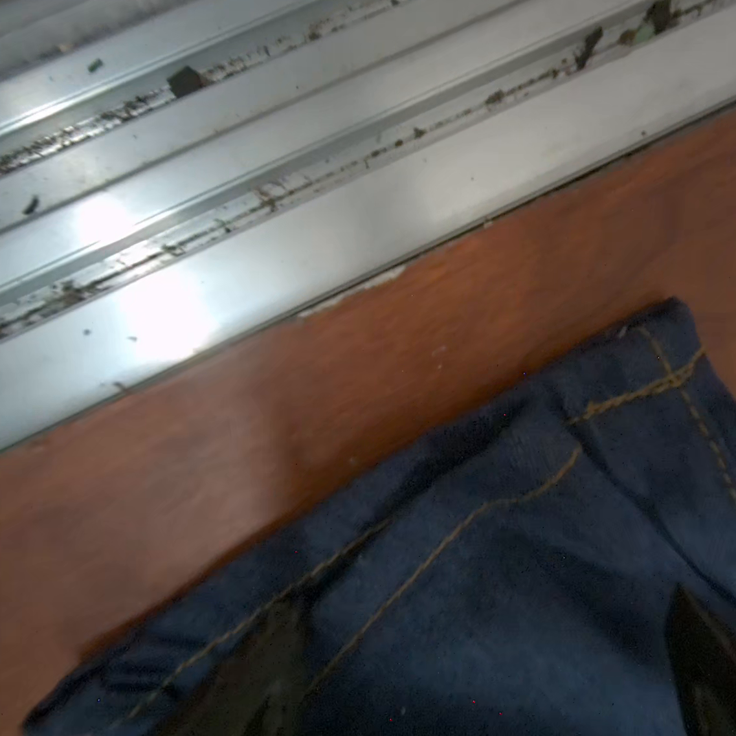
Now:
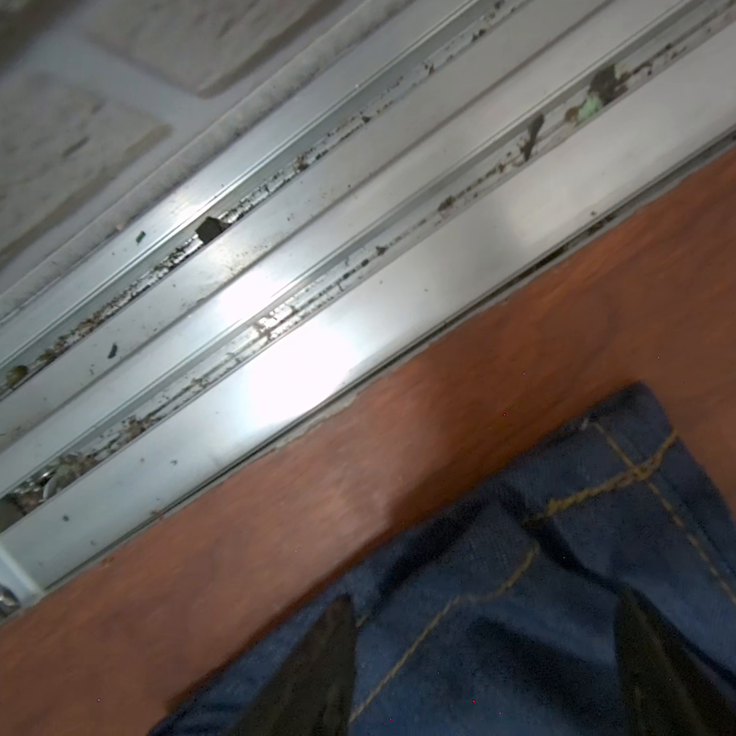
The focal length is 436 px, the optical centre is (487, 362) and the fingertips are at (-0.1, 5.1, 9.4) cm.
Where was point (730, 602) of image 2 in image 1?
[734, 511]
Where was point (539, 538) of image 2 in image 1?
[578, 439]
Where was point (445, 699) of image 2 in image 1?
[461, 614]
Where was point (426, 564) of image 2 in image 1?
[457, 467]
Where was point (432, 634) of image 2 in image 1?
[449, 547]
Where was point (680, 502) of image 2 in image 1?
[706, 411]
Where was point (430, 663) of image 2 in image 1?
[445, 577]
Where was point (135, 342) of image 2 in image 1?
[69, 195]
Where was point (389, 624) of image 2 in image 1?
[405, 535]
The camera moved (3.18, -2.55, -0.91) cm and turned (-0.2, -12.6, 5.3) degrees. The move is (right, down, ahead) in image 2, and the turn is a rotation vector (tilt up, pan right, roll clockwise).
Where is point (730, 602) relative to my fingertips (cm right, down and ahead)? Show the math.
In image 1: (734, 511)
Lens distortion: small
Without the rotation = (734, 511) rotated by (0.2, 12.6, -5.3) degrees = (897, 503)
Parallax in x = 897 - 730 = 167 px
Pixels from centre = 897 - 487 = 410 px
Depth = (focal length * move right - pixels from centre * move ahead) / parallax = (436 * 3.18 - 410 * (-0.91)) / 167 = (1386.48 - (-373.1)) / 167 = 1759.58 / 167 = 10.5 cm
Right of the camera ~ 5.9 cm
Down from the camera ~ 5.4 cm
Offset = (right, down, depth) - fingertips = (5.9, 5.4, 10.5) - (-0.1, 5.1, 9.4) = (6.0, 0.3, 1.1) cm
Between the fingers? no
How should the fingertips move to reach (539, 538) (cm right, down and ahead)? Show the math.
In image 1: (578, 439)
Lens distortion: small
Without the rotation = (578, 439) rotated by (0.2, 12.6, -5.3) degrees = (692, 429)
Parallax in x = 692 - 539 = 153 px
Pixels from centre = 692 - 487 = 205 px
Depth = (focal length * move right - pixels from centre * move ahead) / parallax = (436 * 3.18 - 205 * (-0.91)) / 153 = (1386.48 - (-186.55)) / 153 = 1573.03 / 153 = 10.3 cm
Right of the camera ~ 1.2 cm
Down from the camera ~ 3.9 cm
Offset = (right, down, depth) - fingertips = (1.2, 3.9, 10.3) - (-0.1, 5.1, 9.4) = (1.3, -1.2, 0.9) cm
Between the fingers? maybe
